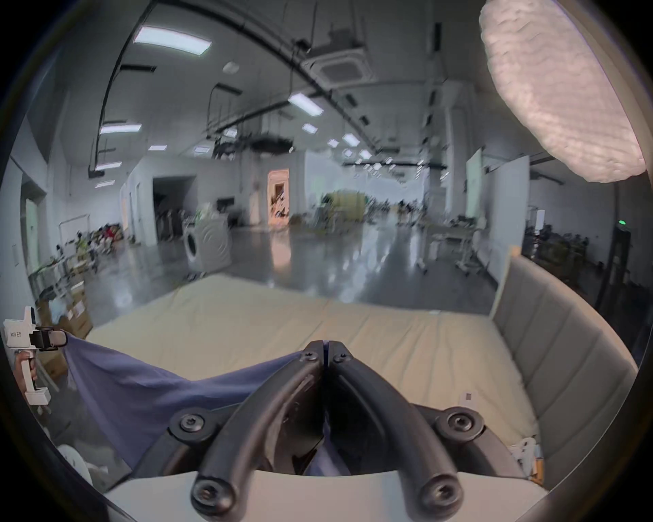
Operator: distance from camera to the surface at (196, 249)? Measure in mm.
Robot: Approximately 2436mm
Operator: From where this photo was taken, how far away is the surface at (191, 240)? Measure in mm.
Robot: Approximately 2491mm
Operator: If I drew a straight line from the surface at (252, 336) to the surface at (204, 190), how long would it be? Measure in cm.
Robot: Approximately 771.5cm
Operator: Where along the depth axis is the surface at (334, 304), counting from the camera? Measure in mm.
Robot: Approximately 1027mm
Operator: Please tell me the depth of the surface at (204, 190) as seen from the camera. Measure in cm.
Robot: Approximately 625.3cm
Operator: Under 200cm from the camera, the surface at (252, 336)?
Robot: Yes
